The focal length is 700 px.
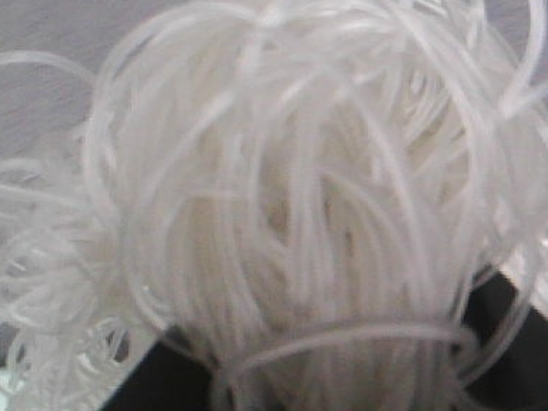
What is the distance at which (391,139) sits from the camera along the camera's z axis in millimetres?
107

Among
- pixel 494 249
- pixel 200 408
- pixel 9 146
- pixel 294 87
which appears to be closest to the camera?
pixel 200 408

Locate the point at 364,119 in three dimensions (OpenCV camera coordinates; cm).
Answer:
(1.4, -1.3, 10.5)

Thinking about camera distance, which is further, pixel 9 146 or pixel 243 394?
pixel 9 146

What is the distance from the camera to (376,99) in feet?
0.360

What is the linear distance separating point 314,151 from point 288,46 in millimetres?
22

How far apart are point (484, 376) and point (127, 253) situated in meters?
0.060

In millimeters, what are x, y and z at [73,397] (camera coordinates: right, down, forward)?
(-54, 52, 208)

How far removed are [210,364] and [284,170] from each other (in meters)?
0.031

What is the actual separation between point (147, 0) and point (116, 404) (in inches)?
12.11

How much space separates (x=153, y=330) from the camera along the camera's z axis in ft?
0.327

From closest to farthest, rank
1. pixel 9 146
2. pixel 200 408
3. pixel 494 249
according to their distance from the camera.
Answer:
pixel 200 408 → pixel 494 249 → pixel 9 146

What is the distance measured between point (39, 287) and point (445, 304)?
165 mm

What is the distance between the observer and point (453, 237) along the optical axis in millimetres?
106

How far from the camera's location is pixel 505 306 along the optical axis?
95mm

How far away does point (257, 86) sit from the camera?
0.362ft

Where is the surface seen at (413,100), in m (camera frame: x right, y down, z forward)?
(0.023, -0.017, 0.113)

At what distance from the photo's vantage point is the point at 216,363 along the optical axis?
9.2cm

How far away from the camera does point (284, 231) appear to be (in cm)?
10.5

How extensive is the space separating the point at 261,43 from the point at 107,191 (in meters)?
0.081

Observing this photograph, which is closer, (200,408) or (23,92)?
(200,408)

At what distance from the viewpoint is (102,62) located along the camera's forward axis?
1.111 ft

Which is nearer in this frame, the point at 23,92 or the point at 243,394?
the point at 243,394
